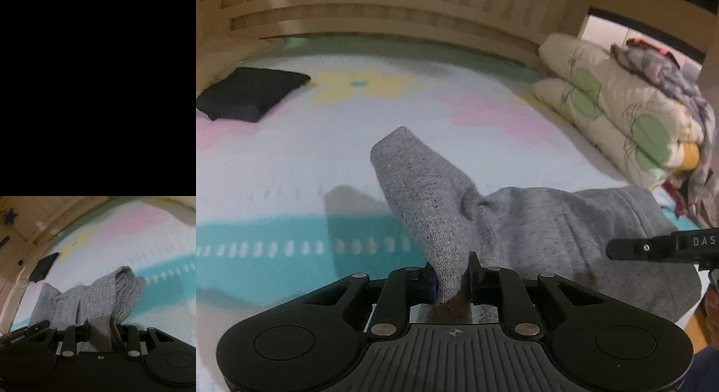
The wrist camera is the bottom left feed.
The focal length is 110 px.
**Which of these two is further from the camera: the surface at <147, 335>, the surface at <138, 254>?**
surface at <138, 254>

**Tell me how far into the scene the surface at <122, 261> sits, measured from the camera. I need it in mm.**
270

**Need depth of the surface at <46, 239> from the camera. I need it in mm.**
1062

